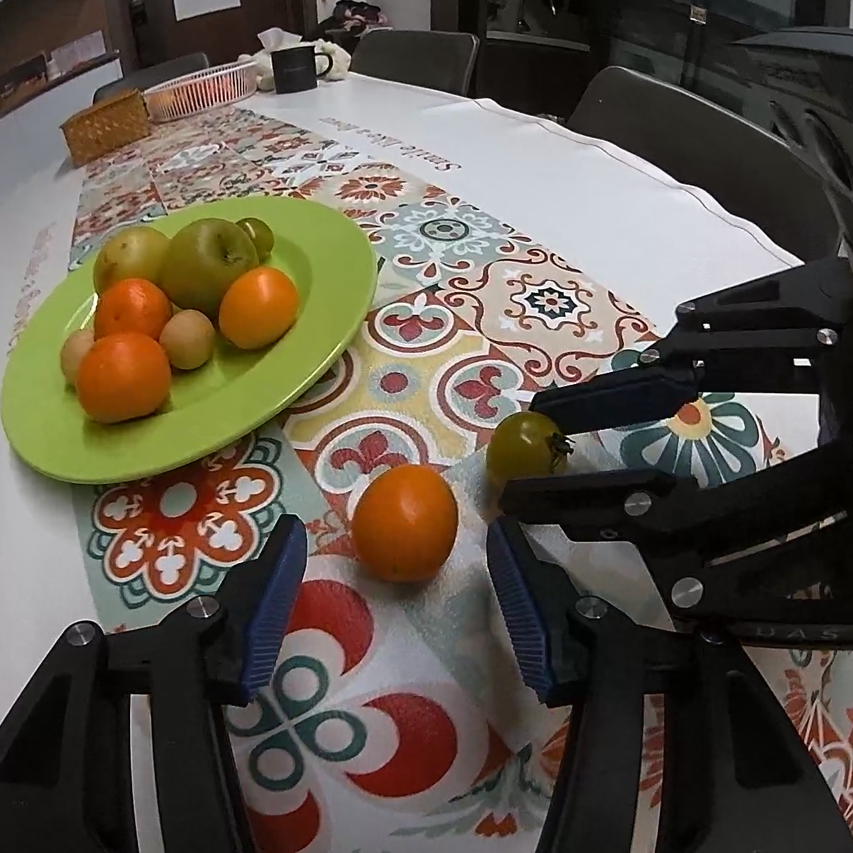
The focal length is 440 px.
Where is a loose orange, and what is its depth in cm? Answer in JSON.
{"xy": [404, 524], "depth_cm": 11.6}
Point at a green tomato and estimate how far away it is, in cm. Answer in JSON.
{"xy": [525, 442], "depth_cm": 13.1}
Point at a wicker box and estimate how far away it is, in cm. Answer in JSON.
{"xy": [107, 124], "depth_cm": 50.6}
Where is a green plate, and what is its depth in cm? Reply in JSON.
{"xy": [301, 365], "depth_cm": 16.3}
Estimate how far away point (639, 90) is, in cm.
36.3
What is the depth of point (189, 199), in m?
0.326
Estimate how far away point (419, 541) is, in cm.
11.6
